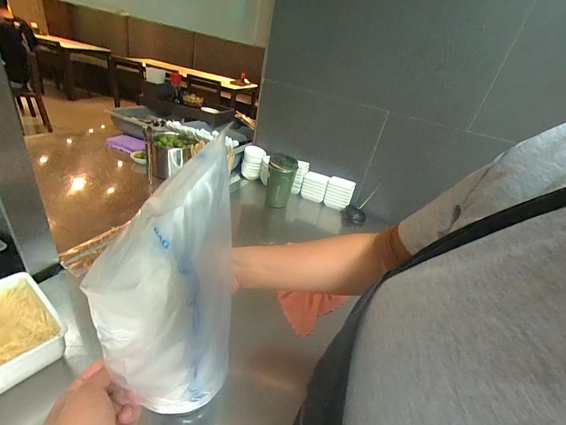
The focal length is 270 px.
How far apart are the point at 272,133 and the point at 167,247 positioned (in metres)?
0.982

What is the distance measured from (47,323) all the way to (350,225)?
73.7 cm

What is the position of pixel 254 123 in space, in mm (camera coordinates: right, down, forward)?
(-144, -442, 1362)

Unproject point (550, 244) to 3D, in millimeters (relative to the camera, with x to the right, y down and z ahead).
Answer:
(150, 18, 154)

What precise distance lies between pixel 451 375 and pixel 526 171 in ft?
0.551

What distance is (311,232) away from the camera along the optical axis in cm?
92.9

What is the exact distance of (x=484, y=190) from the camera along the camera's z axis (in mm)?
235

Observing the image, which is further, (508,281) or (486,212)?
(486,212)

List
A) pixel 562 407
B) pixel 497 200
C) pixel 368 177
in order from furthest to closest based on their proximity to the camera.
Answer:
pixel 368 177 > pixel 497 200 > pixel 562 407

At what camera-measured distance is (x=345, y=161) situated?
0.866m

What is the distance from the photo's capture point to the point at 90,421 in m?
0.215

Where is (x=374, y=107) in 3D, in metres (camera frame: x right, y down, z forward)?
(0.250, -0.287, 0.747)

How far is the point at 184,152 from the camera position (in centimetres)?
79.9

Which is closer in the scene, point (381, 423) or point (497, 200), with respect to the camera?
point (381, 423)

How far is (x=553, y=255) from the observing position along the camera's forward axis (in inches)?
5.74

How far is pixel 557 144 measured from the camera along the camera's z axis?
0.211 m

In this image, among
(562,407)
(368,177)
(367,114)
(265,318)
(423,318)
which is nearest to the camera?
(562,407)

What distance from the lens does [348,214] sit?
86.2 cm

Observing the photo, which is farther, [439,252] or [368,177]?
[368,177]

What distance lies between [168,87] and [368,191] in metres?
0.917

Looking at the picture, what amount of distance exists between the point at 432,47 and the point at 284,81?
1.324 ft

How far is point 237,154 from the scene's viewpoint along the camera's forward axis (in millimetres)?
917
